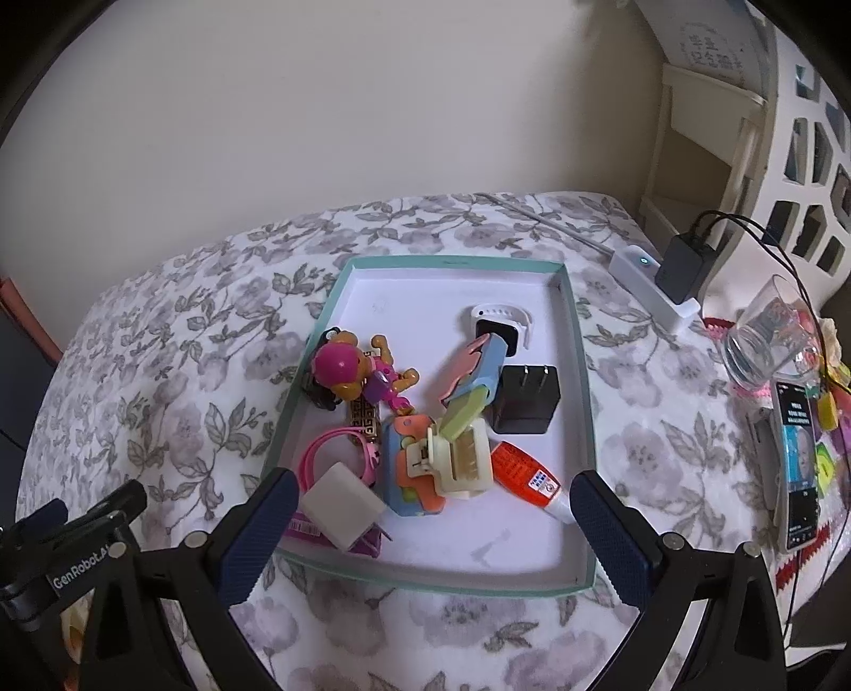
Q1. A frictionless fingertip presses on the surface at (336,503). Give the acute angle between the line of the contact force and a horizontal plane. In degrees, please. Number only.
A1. 78

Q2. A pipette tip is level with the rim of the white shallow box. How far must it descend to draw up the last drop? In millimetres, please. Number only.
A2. 21

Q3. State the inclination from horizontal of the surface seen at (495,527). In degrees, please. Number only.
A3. 0

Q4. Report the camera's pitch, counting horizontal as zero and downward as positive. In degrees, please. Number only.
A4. 51

